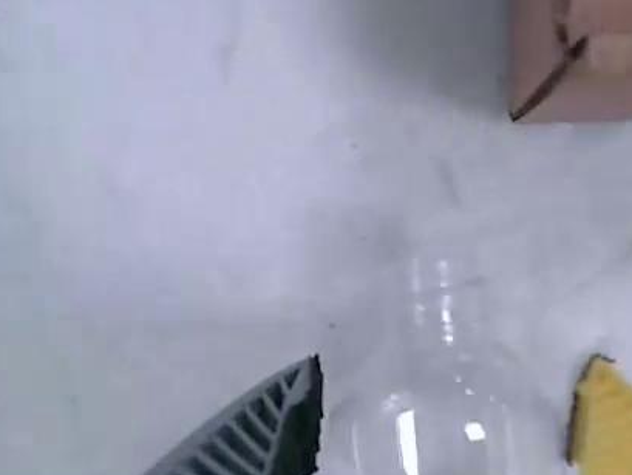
Q: How far away from the viewer does pixel (x=28, y=316) sit?
A: Around 6.3 inches
Q: Given pixel (x=396, y=321) and pixel (x=592, y=395), return the one farther from the camera.
A: Pixel (x=396, y=321)
Q: Say how far pixel (x=28, y=316) is from pixel (x=241, y=126).
A: Around 2.5 inches
Q: I want to know how far pixel (x=10, y=41) is from the camera.
A: Around 6.3 inches
Q: What's the camera depth reading for pixel (x=501, y=203)?
A: Around 5.6 inches
Q: At what distance from the camera does pixel (x=241, y=126) appear?
A: Around 5.9 inches
Q: What distance separates pixel (x=499, y=31) from the camera?
A: Around 5.6 inches
